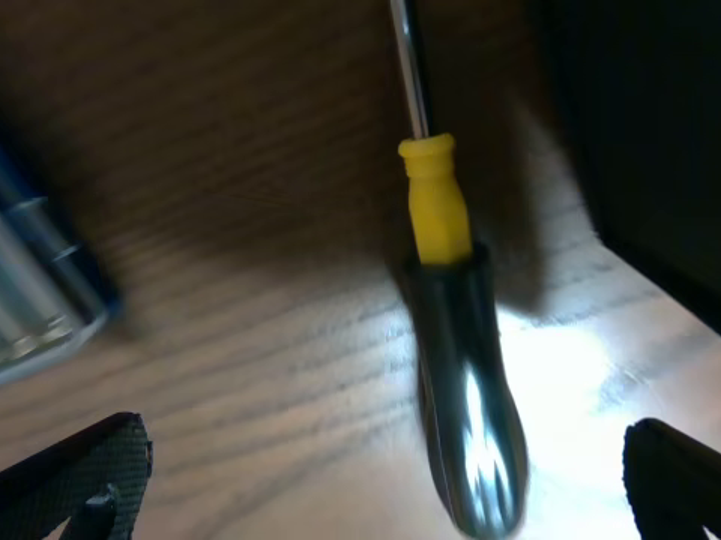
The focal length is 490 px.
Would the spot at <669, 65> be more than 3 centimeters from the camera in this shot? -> Yes
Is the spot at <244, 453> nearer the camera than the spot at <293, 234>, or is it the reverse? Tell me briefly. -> Should be the spot at <293, 234>.
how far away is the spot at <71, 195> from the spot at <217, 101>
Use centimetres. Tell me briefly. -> About 3.7 centimeters.
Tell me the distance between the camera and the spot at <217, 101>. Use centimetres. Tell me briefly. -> Roughly 9.7 centimeters from the viewpoint.
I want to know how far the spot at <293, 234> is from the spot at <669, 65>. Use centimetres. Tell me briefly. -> My estimate is 7.4 centimeters.
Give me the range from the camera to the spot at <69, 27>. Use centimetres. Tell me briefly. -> 9.2 centimeters from the camera.
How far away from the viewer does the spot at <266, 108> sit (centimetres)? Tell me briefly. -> Roughly 9.7 centimeters.
